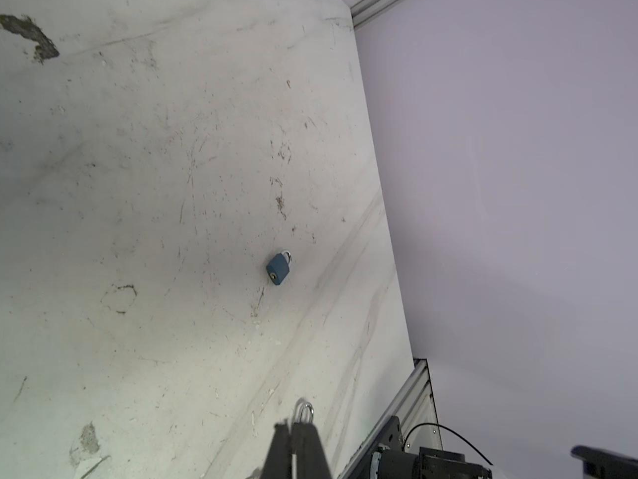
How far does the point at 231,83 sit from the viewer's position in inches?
14.50

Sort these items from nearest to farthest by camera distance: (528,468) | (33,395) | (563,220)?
1. (33,395)
2. (563,220)
3. (528,468)

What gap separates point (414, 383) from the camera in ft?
2.231

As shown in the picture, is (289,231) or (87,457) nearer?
(87,457)

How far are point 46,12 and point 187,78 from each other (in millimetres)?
112

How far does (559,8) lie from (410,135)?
0.946 ft

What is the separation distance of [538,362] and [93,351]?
73.1cm

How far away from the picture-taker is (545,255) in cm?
63.1

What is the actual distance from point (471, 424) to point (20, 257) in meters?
0.820

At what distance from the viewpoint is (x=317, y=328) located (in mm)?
428

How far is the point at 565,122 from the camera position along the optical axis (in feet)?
1.968

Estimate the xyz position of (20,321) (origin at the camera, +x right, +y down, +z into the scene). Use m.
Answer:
(-0.173, 0.044, 0.180)

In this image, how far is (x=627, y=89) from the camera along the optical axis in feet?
1.828

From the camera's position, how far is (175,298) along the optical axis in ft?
0.873

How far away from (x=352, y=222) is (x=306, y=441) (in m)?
0.487

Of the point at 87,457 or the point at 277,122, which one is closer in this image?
the point at 87,457

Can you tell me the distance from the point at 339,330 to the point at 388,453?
0.602 feet

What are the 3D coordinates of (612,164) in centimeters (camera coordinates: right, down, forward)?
(46.9, -11.1, 57.4)

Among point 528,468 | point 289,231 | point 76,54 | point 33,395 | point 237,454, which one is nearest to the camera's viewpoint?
point 33,395

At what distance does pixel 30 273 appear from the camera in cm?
18.9

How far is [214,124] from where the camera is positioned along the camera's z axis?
0.336m

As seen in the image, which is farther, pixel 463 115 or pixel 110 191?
pixel 463 115

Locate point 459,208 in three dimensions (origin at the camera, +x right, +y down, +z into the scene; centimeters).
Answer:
(28.1, -5.7, 69.7)
